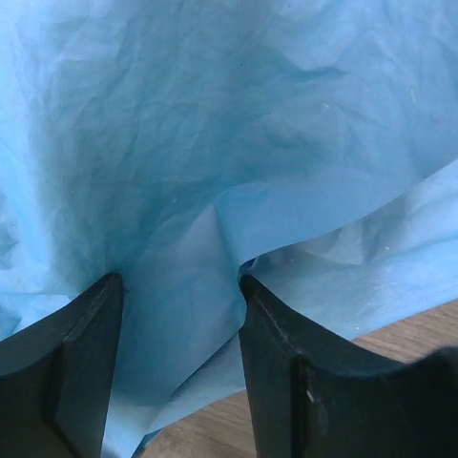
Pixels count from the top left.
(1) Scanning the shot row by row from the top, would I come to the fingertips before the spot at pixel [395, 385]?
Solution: Yes.
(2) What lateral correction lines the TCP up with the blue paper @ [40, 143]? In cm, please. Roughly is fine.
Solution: Relative to the jaws, the side-to-side position of the blue paper @ [40, 143] is 4 centimeters to the left.
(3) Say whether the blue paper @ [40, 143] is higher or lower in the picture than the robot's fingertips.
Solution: In the picture, the blue paper @ [40, 143] appears higher than the robot's fingertips.
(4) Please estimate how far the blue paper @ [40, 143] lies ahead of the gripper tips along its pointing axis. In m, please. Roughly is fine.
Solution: Ignoring sideways offset, the blue paper @ [40, 143] is ahead of the fingertips along the approach axis by 0.02 meters.
